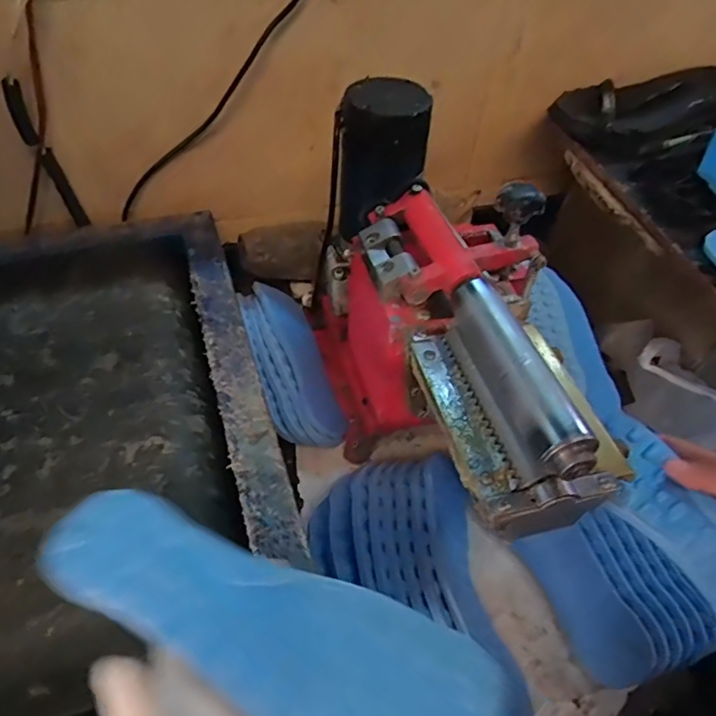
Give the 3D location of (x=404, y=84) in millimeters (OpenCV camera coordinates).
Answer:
(47, -274, 566)

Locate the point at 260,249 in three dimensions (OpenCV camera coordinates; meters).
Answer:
(-0.131, -0.143, 0.735)

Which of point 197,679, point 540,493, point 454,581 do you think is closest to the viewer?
point 197,679

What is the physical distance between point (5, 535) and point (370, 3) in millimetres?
636

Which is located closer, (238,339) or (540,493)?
(540,493)

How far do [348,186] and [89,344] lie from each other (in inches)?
12.67

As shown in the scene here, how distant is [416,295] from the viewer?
18.31 inches

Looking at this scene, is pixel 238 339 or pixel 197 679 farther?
pixel 238 339

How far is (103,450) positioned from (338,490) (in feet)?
0.725

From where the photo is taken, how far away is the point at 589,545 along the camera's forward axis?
512 millimetres

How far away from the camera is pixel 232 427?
500 mm

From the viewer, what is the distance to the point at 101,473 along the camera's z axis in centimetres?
46.6

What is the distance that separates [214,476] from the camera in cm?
48.6

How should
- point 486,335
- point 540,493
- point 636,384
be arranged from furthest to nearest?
1. point 636,384
2. point 486,335
3. point 540,493

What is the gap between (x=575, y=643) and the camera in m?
0.496

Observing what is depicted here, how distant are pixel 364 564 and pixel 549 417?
0.226m

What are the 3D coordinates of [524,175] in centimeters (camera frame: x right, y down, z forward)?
(25.2, -27.5, 84.5)

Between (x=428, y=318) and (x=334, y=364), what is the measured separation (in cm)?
23.0

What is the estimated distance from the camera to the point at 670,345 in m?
0.739

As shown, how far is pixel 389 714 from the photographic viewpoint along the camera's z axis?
0.265 metres

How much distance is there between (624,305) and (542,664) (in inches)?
20.77

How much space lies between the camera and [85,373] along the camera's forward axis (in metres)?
0.541

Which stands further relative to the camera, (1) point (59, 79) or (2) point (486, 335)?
(1) point (59, 79)
